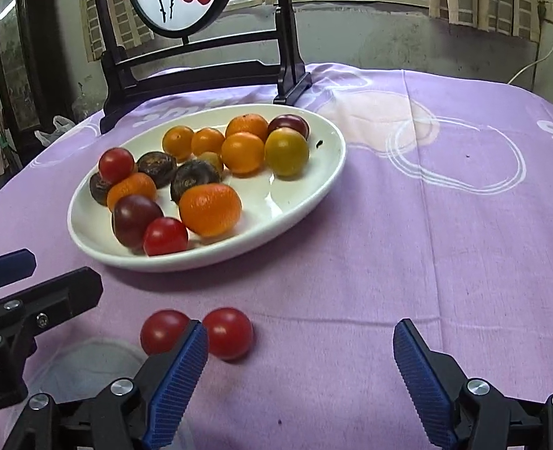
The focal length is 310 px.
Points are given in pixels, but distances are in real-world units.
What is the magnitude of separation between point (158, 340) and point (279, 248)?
0.10 m

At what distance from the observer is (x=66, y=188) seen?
1.129 ft

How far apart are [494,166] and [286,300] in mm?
233

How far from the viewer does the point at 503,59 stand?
27.87 inches

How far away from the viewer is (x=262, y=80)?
17.07 inches

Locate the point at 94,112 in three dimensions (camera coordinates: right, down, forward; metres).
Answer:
(-0.902, -0.559, 1.292)

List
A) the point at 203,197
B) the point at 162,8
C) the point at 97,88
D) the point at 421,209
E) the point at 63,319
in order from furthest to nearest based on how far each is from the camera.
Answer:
the point at 97,88 → the point at 162,8 → the point at 421,209 → the point at 203,197 → the point at 63,319

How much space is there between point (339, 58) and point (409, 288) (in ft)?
3.21

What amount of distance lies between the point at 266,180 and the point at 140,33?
1106mm

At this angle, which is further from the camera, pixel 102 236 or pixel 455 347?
pixel 102 236

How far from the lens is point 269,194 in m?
0.25

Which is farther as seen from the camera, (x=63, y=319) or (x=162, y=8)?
(x=162, y=8)

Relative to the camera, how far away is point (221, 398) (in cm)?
14.0

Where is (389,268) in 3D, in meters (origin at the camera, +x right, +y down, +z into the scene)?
(0.071, 0.027, 0.187)

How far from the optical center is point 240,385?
14.5cm

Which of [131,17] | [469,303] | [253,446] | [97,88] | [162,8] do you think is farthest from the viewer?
[97,88]

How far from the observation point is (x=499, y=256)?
0.567 feet

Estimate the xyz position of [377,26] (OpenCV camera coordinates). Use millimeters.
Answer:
(305, -641, 821)

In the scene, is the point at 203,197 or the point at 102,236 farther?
the point at 102,236

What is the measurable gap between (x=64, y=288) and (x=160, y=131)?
0.28 meters

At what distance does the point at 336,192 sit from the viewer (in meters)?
0.25

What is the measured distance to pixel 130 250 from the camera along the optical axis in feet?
0.72

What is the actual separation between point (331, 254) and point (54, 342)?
21.1 cm
